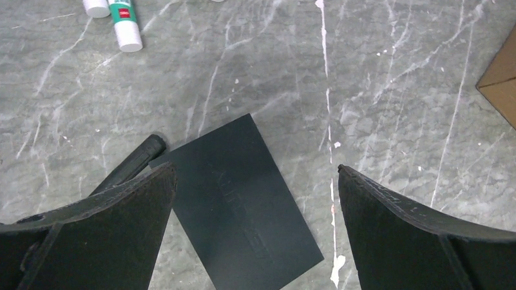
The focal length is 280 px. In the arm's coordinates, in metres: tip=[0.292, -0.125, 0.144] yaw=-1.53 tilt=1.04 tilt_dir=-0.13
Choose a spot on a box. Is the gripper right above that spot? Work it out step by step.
Box: pixel (510, 82)
Spot straight below the gripper: (229, 170)
Error right in the image ≈ 0.323 m
Error up in the image ≈ 0.106 m
Image right, in the arm's axes = (cos(yaw), sin(yaw)) = (cos(-1.53), sin(-1.53)) = (0.041, -0.999)
Image up, in the arm's axes = (-sin(yaw), cos(yaw)) = (0.999, 0.041)
Move = error right × image right + error up × image up = 0.323 × (0.041, -0.999) + 0.106 × (0.999, 0.041) = (0.119, -0.318) m
Goal = tip + move = (0.292, -0.125) + (0.119, -0.318) = (0.411, -0.443) m
Distance to move = √(0.119² + (-0.318)²) = 0.340 m
Lined up (within 0.02 m)? 0.340 ≥ 0.02, so no
